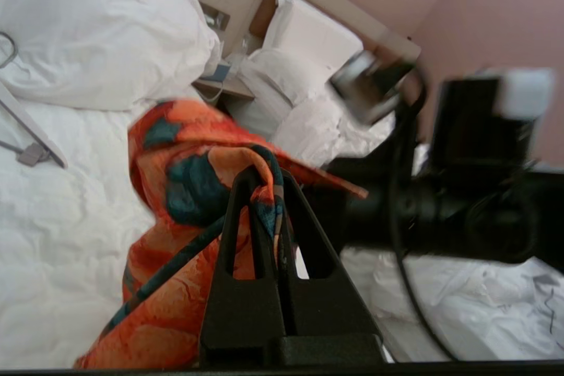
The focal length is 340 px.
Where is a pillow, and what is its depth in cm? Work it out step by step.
Pixel: (298, 77)
Opposite edges: (275, 86), (303, 58)
Size in pixels = √((303 − 275)² + (86 − 58)²) = 40 px
Actual size ≈ 17.6 cm
Distance = focal length × actual size ÷ size in pixels = 340 × 17.6 ÷ 40 = 149.6 cm
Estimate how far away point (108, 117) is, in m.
0.847
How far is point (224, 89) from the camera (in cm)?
155.1
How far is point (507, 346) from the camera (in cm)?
92.8
